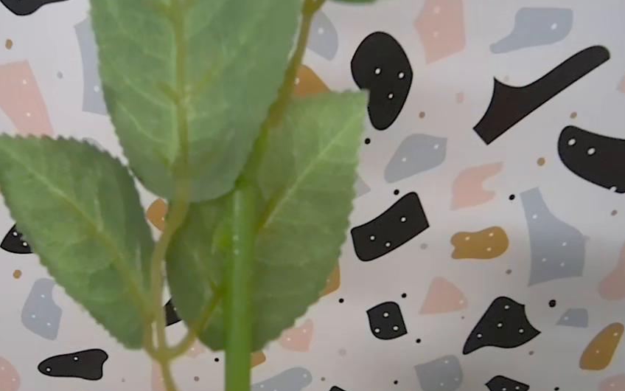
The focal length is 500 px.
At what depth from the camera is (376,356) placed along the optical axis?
325 mm

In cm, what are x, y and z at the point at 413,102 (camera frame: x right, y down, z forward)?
(4.9, -4.2, 27.1)

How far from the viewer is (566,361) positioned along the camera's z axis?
33.5cm

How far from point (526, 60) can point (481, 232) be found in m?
0.086

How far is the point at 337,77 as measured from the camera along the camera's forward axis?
264 millimetres

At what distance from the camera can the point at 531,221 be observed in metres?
0.299

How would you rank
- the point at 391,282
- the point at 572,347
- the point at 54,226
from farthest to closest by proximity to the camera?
the point at 572,347
the point at 391,282
the point at 54,226

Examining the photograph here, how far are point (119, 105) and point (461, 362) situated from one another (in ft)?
0.991

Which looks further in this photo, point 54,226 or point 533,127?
point 533,127

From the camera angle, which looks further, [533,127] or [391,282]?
[391,282]

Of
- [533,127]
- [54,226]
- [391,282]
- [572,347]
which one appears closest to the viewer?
[54,226]

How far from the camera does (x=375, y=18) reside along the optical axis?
25.5cm

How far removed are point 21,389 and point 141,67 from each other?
33.0 centimetres

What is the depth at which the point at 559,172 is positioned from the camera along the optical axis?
290 mm

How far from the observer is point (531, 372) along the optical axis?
1.104 feet

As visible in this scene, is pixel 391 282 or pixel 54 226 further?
pixel 391 282

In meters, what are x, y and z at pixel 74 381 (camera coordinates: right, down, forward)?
(-0.167, 0.121, 0.315)

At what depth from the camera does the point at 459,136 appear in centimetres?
27.9

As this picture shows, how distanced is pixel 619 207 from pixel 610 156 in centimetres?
3.0

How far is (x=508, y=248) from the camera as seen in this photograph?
0.304 metres

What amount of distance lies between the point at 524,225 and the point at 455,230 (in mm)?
37

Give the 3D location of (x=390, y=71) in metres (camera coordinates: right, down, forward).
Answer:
(0.036, -0.055, 0.265)

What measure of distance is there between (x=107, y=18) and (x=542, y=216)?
272 millimetres
